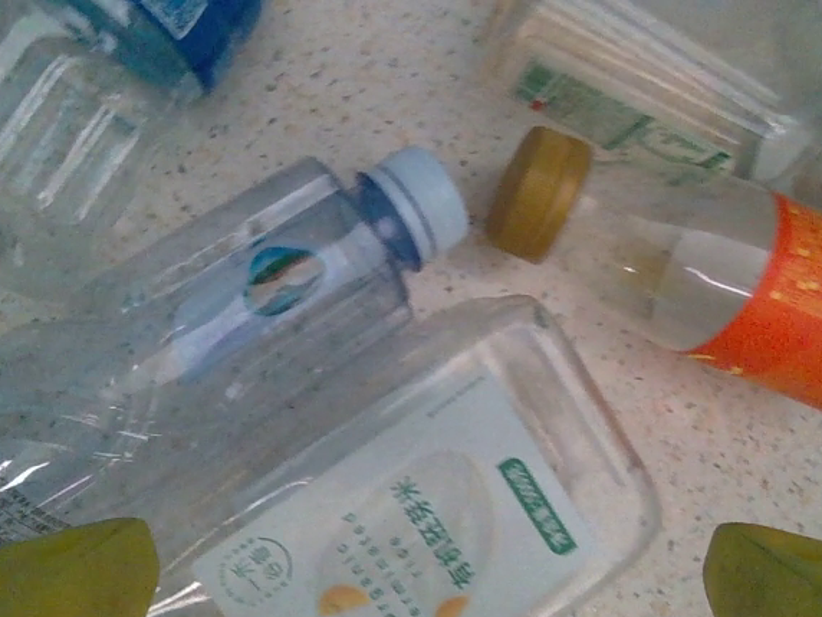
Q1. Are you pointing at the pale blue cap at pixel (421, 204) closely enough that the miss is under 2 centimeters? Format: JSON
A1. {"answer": false}

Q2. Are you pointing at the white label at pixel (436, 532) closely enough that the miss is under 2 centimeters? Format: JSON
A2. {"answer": false}

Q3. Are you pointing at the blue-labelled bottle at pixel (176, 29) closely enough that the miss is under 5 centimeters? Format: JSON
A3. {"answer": false}

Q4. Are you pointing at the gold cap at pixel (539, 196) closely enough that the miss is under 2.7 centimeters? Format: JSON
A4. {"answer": false}

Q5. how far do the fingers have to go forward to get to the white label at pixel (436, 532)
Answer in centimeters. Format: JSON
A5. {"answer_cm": 3.8}

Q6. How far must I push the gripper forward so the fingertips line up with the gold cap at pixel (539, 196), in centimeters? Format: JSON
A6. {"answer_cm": 9.5}

